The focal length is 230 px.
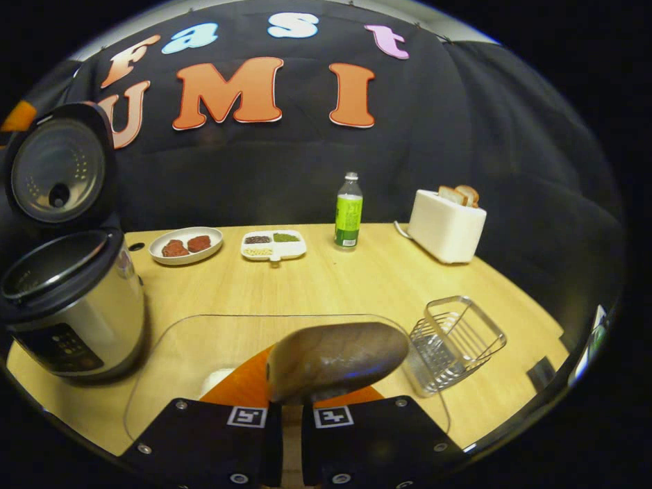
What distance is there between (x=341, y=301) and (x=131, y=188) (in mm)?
834

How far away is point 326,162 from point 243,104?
36.0 centimetres

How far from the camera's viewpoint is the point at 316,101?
0.594 m

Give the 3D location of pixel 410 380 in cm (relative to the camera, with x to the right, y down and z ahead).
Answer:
(11.3, 18.6, 21.1)

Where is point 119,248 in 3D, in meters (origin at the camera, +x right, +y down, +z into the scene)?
(-0.237, 0.003, 0.173)

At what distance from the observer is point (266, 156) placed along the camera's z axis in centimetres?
65.1

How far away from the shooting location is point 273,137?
0.623m

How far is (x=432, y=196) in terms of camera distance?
555 millimetres

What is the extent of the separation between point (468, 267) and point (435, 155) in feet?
1.865

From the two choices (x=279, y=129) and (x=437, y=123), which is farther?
(x=437, y=123)

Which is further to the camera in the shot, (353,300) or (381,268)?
(381,268)

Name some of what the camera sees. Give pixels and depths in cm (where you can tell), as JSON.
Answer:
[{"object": "counter", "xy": [330, 280], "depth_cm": 42.6}, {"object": "clear dish", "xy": [177, 342]}, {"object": "spoon", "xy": [337, 360], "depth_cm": 5.4}, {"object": "wire holder", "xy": [455, 339]}]

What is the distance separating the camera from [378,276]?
45.2 cm

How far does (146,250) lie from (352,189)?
593 mm

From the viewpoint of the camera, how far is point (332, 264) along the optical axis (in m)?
0.489

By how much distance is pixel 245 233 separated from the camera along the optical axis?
63.6 cm

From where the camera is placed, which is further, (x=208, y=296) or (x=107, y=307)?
(x=208, y=296)

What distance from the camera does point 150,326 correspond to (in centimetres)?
24.1
